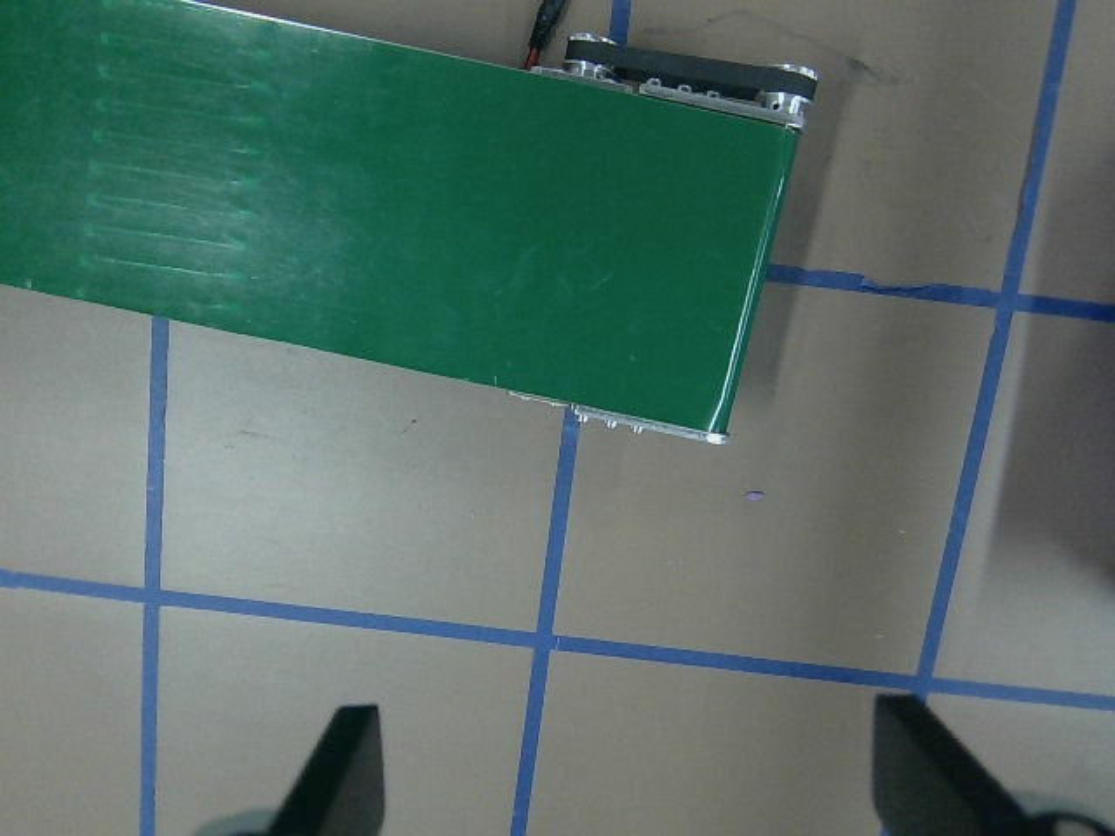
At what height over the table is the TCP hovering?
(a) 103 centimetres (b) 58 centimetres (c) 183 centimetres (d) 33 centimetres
(d)

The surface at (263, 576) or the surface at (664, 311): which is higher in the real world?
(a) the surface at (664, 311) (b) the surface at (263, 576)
(a)

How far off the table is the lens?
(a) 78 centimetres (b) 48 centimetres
(b)

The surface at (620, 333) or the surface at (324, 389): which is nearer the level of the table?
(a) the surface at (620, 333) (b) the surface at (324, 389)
(b)

